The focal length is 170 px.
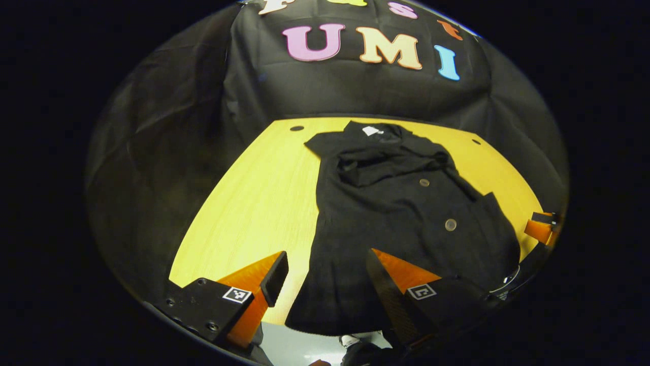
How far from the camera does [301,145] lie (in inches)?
17.26

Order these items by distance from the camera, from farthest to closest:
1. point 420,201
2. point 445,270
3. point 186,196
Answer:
point 186,196, point 420,201, point 445,270

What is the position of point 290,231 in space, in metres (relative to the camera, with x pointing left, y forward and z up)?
(0.050, 0.223, -0.078)

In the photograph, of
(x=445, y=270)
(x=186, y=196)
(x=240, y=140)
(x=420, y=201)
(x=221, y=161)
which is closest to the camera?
(x=445, y=270)

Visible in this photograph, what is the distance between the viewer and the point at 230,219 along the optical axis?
0.24 meters

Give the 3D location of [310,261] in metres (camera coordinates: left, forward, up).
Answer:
(0.018, 0.182, -0.110)

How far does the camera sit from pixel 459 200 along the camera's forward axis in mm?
224

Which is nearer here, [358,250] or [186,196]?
[358,250]

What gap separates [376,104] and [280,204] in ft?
2.46

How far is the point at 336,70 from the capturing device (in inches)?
23.44

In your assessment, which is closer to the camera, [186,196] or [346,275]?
[346,275]

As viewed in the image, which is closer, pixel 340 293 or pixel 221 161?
pixel 340 293

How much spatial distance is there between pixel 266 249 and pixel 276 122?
0.63 meters

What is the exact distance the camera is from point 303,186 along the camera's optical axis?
29.9 cm

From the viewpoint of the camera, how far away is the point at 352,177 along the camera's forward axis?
0.28 m

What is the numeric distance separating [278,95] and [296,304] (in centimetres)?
92.9

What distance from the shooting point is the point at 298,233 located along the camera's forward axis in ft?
0.72

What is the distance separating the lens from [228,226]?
0.750 ft

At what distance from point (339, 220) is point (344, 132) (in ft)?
1.10

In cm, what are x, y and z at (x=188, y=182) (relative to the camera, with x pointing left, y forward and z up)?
(46.3, 40.0, 0.9)

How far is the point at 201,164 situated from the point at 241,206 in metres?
0.42

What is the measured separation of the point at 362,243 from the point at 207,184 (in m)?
0.62

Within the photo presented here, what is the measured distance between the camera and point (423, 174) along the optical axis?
0.28 meters
